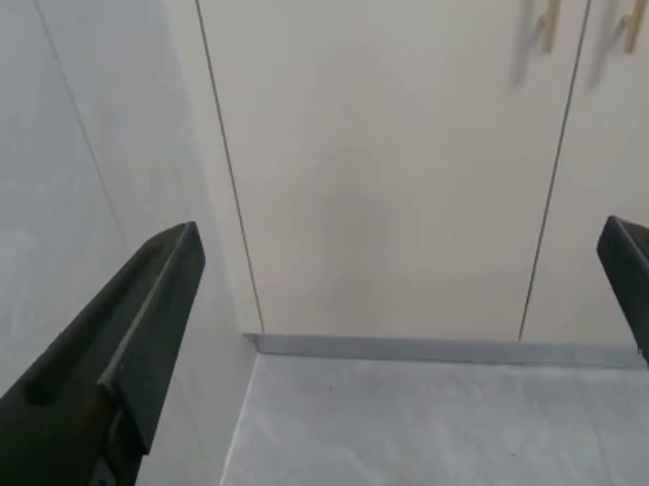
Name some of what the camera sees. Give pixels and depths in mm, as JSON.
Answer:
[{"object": "cabinet doors", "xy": [399, 139], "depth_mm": 636}]

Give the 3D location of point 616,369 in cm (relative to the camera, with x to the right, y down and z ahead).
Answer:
(51.4, 22.3, 90.2)

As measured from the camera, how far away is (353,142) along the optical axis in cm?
64.5

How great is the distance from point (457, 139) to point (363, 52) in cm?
14.9

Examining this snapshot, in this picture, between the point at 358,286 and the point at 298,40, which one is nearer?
the point at 298,40

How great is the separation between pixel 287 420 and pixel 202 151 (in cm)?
47.1

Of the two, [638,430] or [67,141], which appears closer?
[67,141]

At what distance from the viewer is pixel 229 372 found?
0.838 m

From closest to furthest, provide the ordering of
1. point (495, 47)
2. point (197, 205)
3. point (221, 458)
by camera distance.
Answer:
1. point (495, 47)
2. point (197, 205)
3. point (221, 458)

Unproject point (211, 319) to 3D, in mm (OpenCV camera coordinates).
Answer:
(-153, 106, 748)

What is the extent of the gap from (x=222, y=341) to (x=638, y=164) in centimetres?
60.1

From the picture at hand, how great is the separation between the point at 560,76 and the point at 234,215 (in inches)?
16.87

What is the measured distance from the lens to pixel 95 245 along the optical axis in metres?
0.519

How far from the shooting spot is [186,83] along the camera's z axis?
0.632 m

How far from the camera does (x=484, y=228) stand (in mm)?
696

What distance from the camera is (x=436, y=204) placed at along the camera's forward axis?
683 mm

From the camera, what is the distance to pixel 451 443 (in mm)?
839

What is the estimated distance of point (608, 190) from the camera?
2.122ft
